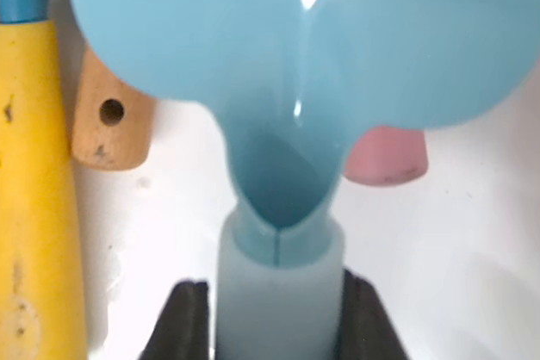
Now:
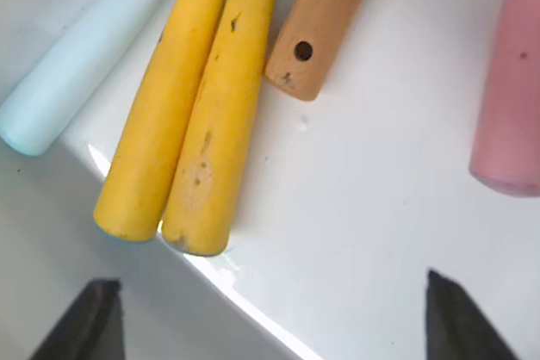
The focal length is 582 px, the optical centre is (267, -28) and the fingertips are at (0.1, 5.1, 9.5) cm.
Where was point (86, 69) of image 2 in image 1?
out of view
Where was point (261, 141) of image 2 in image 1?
[96, 234]
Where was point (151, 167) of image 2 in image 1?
out of view
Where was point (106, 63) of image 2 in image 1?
out of view
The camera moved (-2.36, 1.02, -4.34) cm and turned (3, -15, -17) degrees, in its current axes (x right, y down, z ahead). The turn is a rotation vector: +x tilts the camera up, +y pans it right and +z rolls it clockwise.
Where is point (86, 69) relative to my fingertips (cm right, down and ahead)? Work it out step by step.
Same point in image 1: out of view, so can't triangulate
Depth ≈ 23.4 cm
Right of the camera ≈ -7.3 cm
Down from the camera ≈ 3.6 cm
Offset = (right, down, depth) - fingertips = (-7.3, 3.6, 23.4) - (0.1, 5.1, 9.5) = (-7.4, -1.5, 13.9) cm
If I closed now, would that point be between the fingertips? no
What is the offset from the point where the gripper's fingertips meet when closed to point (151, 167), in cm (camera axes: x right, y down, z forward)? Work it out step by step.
Same point in image 1: out of view, so can't triangulate
Depth ≈ 21.5 cm
Right of the camera ≈ -4.3 cm
Down from the camera ≈ 6.7 cm
Offset = (right, down, depth) - fingertips = (-4.3, 6.7, 21.5) - (0.1, 5.1, 9.5) = (-4.4, 1.6, 12.0) cm
If I closed now, would that point be between the fingertips? no
